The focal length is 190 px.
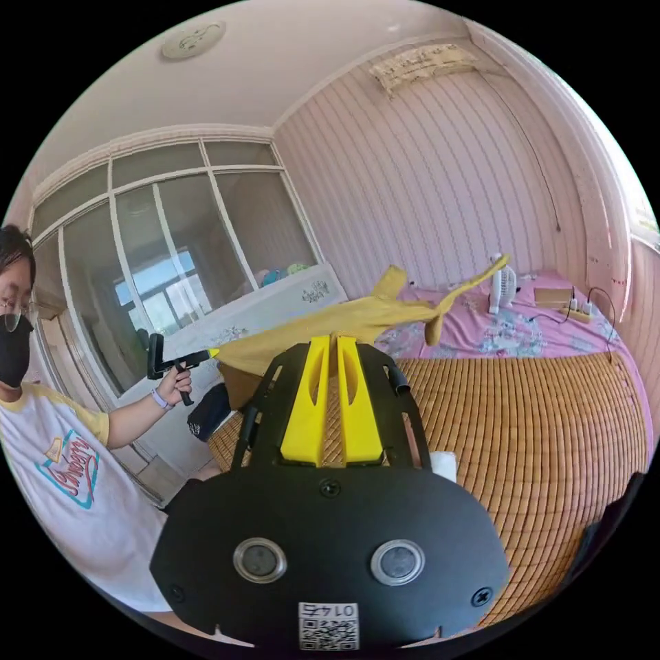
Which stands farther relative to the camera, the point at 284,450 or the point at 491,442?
the point at 491,442

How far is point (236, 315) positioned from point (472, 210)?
2.052 meters

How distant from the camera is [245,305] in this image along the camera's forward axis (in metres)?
1.433

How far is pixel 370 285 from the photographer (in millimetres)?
2034

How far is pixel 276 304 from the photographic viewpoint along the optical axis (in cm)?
160.1

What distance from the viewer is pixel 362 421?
68mm

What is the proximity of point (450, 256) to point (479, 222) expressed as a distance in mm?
402

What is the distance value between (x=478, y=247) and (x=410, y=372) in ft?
4.378

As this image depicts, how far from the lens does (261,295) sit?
153.2cm

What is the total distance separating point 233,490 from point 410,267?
1.954m

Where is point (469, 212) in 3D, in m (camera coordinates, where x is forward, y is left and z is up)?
(1.111, -1.108, 0.992)

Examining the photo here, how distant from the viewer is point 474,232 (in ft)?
3.867

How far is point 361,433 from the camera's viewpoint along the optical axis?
0.064 m

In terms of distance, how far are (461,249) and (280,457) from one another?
6.130 ft

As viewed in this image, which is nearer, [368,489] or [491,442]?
[368,489]

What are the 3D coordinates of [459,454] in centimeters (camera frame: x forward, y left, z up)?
(39.9, -34.9, -31.8)

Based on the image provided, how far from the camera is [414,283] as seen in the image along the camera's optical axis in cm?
174.6

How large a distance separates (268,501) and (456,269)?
6.241ft

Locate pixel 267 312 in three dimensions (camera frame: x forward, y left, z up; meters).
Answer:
(1.535, 0.526, 0.203)

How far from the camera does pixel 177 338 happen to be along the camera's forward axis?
42.48 inches

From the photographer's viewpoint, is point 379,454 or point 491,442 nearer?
point 379,454
